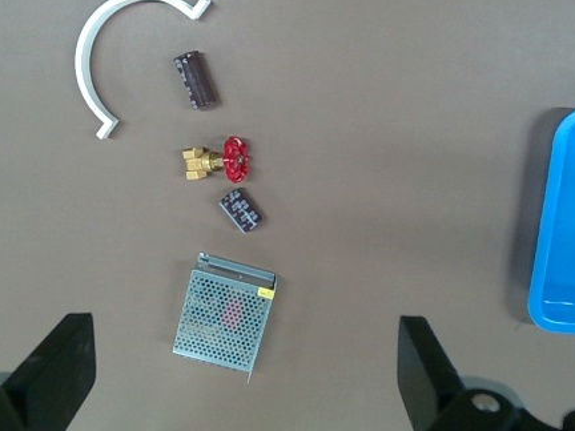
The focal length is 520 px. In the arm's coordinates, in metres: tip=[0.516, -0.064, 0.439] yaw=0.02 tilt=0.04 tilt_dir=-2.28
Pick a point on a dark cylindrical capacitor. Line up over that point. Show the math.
Dark cylindrical capacitor: at (189, 64)
Where the gripper would land: (280, 157)
Error right in the picture: about -0.099 m
Error up in the picture: about 0.109 m
Picture right, in the arm's axes = (cos(yaw), sin(yaw)) = (cos(0.02), sin(0.02)) = (1.000, 0.020)
Picture up, in the arm's axes = (-sin(yaw), cos(yaw)) = (-0.020, 1.000)
Move = error right * picture right + error up * picture up = -0.099 * (1.000, 0.020) + 0.109 * (-0.020, 1.000) = (-0.101, 0.107) m
New position = tip + move = (0.516, -0.064) + (-0.101, 0.107) = (0.415, 0.043) m
Length of the move = sqrt((-0.101)^2 + 0.107^2) = 0.147 m
Lined up to begin with (within 0.02 m)? 0.147 >= 0.02, so no
